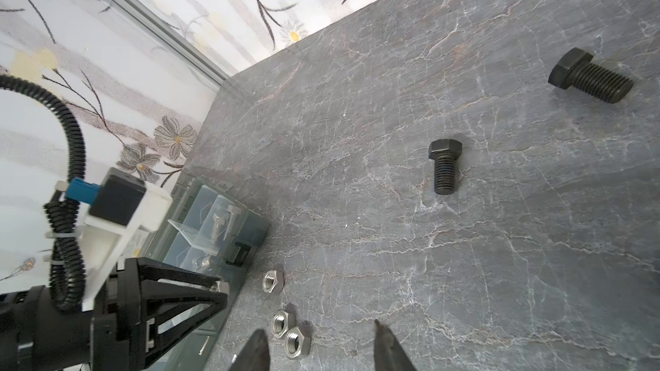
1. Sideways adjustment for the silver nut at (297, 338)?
Left 1.9 centimeters
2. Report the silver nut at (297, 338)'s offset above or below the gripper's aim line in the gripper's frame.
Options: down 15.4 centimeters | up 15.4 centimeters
down 15.4 centimeters
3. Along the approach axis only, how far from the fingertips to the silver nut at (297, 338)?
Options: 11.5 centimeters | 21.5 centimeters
11.5 centimeters
